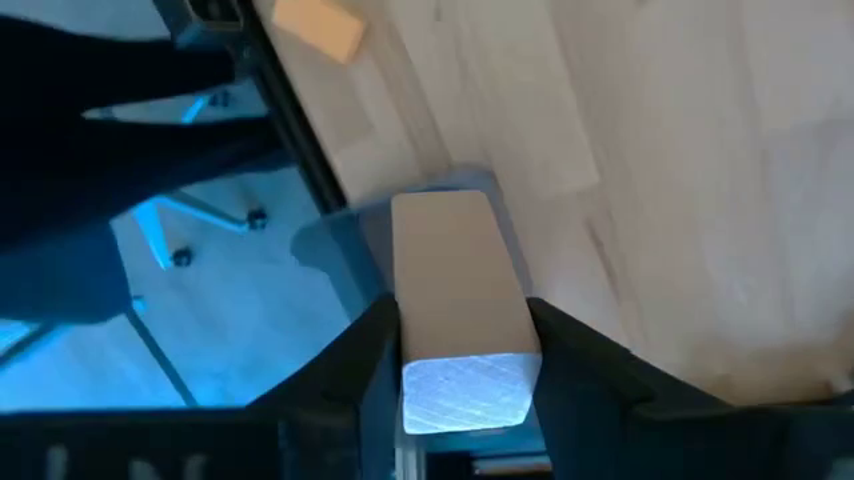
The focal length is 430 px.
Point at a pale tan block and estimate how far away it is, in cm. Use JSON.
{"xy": [457, 286], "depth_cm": 9.9}
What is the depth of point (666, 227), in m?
0.295
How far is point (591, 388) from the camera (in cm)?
7.0
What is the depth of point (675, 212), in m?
0.289
